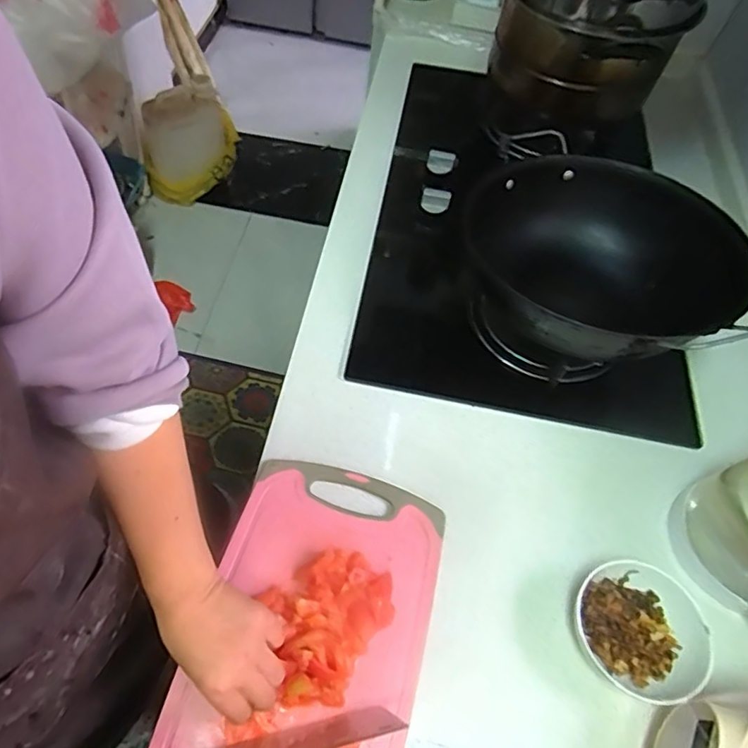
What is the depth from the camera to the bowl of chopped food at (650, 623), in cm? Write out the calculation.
Edges: (641, 562), (642, 701)
Actual span parallel to the image plane ~ 12.6 cm
Apparent span = sqrt((642 - 641)**2 + (701 - 562)**2) = 139 px
Focal length ~ 560 px
Depth = focal length * actual span / apparent span = 560 * 12.6 / 139 = 50.8 cm
